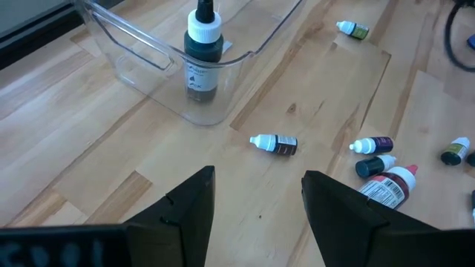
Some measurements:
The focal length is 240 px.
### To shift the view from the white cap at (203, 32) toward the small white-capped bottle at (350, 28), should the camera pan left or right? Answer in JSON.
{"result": "right"}

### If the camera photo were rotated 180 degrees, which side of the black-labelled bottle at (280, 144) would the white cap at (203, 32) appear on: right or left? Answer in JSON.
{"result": "right"}

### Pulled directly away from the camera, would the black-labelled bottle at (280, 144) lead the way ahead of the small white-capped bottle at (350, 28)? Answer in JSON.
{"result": "no"}

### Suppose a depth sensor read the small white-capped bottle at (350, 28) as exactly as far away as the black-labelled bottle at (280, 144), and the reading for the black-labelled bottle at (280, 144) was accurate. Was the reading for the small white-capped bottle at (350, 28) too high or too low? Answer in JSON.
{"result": "too low"}

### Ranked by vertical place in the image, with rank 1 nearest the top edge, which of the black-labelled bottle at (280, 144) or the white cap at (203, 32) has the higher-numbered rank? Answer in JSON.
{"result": "the black-labelled bottle"}

